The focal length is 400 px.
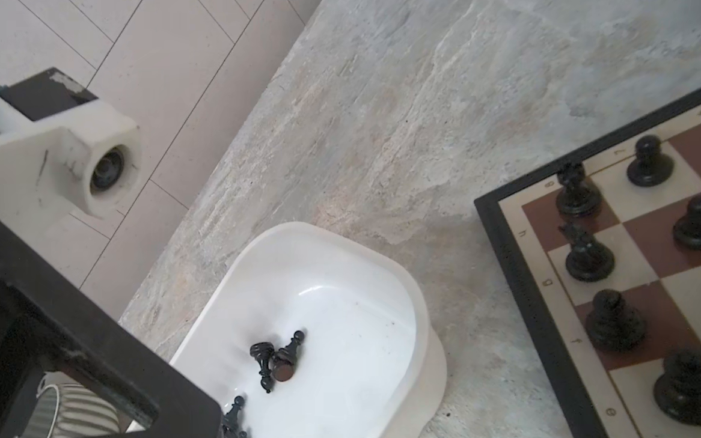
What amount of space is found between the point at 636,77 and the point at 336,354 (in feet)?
0.766

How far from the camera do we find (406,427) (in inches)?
8.16

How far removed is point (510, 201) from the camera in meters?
0.272

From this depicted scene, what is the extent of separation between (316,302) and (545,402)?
0.521 ft

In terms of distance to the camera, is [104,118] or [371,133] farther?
[371,133]

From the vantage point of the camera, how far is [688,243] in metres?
0.216

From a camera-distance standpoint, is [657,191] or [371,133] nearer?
[657,191]

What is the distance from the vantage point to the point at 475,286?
0.889 feet

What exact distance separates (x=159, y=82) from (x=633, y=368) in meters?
0.540

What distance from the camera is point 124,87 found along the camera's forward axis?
0.490 metres

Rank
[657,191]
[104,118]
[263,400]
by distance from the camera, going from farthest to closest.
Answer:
[263,400]
[657,191]
[104,118]

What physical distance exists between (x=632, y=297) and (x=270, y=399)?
0.714ft

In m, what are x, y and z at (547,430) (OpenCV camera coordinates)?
(0.092, 0.097, 0.213)

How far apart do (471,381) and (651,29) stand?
0.735 feet

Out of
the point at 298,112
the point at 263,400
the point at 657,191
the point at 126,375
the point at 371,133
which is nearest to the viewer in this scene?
the point at 126,375

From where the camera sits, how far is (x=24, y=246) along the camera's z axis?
0.083 m

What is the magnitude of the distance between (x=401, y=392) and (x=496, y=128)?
0.206m

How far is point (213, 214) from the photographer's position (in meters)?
0.473

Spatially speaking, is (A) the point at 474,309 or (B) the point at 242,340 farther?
(B) the point at 242,340

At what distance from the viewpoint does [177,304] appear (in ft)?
1.376

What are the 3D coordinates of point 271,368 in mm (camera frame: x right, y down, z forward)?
(-60, 108, 295)

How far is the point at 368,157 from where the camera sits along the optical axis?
0.382 meters

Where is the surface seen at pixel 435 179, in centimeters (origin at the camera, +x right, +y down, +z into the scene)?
(5.7, -2.3, 33.1)
